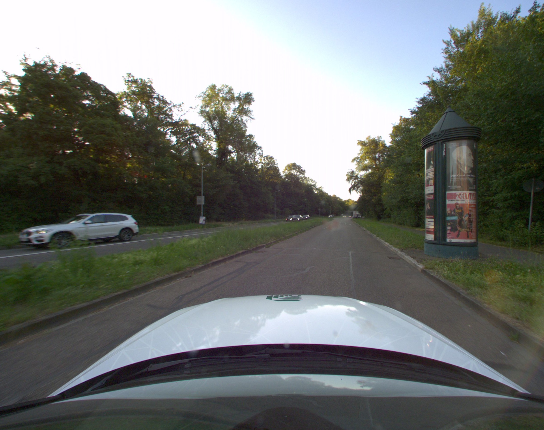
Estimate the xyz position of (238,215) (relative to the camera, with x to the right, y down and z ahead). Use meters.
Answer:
(-6.40, 0.00, 41.30)

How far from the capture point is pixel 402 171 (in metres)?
21.7

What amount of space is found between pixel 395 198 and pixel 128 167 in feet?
100

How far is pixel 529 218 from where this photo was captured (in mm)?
9411

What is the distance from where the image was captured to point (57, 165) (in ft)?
55.8

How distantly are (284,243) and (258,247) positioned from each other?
84.5 inches

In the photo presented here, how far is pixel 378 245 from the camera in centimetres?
1096

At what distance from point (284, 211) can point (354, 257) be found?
2649 inches

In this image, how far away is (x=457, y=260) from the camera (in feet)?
19.1

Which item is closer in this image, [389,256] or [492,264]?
[492,264]

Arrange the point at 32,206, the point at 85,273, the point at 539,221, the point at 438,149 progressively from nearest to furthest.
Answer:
the point at 85,273 → the point at 438,149 → the point at 539,221 → the point at 32,206

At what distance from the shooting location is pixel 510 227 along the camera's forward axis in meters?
9.92

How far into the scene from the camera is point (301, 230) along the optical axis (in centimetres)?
1987

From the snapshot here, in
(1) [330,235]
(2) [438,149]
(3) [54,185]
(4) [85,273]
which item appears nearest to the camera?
(4) [85,273]

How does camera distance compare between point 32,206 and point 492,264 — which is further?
point 32,206

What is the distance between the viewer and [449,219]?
7.05 metres

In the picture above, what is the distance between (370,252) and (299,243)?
12.8 ft

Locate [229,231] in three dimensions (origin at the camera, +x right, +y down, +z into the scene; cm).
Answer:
(-224, 84, 1136)

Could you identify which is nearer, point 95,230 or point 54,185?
point 95,230

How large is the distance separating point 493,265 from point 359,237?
389 inches

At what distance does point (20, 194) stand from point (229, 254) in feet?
83.0

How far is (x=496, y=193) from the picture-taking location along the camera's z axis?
11.1 meters

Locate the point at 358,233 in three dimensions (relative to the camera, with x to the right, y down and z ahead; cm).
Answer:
(772, 160, 1862)
